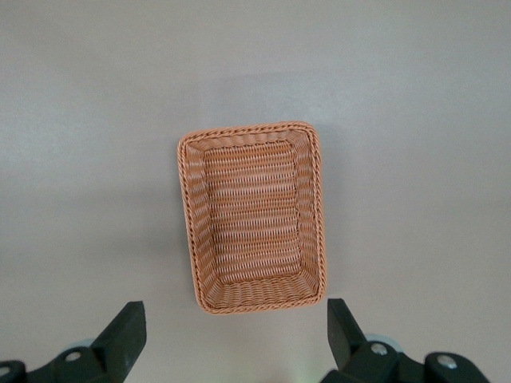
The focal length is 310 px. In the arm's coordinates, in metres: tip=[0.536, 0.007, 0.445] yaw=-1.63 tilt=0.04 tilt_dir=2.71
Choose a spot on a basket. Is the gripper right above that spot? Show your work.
Basket: at (251, 179)
Going straight down, the gripper lands at: (252, 188)
Error right in the picture ≈ -0.003 m
Error up in the picture ≈ 0.018 m
Picture right, in the arm's axes = (cos(yaw), sin(yaw)) = (cos(-1.63), sin(-1.63)) = (-0.059, -0.998)
Picture up, in the arm's axes = (-sin(yaw), cos(yaw)) = (0.998, -0.059)
Move = error right * picture right + error up * picture up = -0.003 * (-0.059, -0.998) + 0.018 * (0.998, -0.059) = (0.018, 0.002) m
Goal = tip + move = (0.536, 0.007) + (0.018, 0.002) = (0.554, 0.009) m
Length of the move = sqrt(0.018^2 + 0.002^2) = 0.018 m
Lined up (within 0.02 m)? 0.018 < 0.02, so yes
